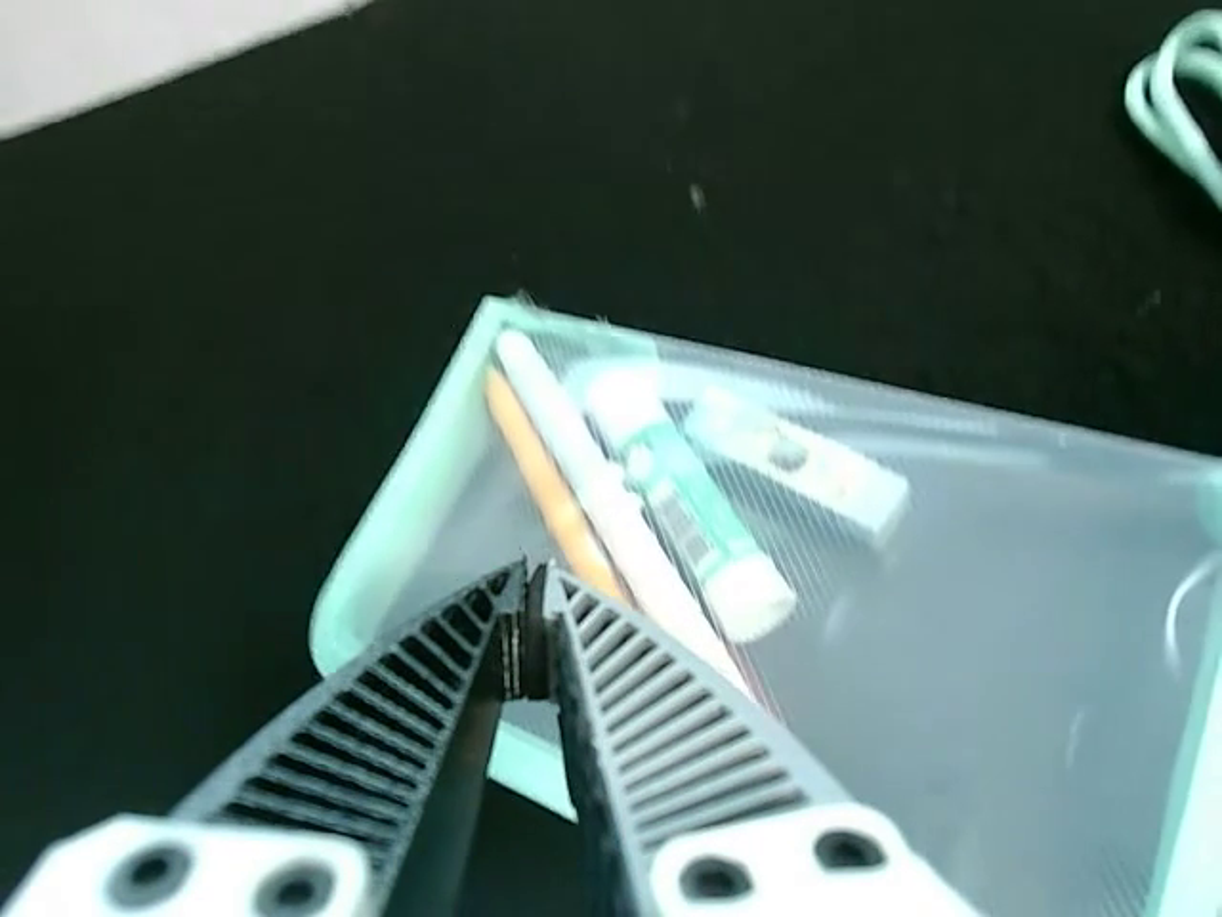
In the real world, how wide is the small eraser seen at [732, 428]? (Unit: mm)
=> 18 mm
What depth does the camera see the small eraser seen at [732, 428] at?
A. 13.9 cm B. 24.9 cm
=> B. 24.9 cm
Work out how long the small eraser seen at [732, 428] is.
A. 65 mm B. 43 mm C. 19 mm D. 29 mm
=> A. 65 mm
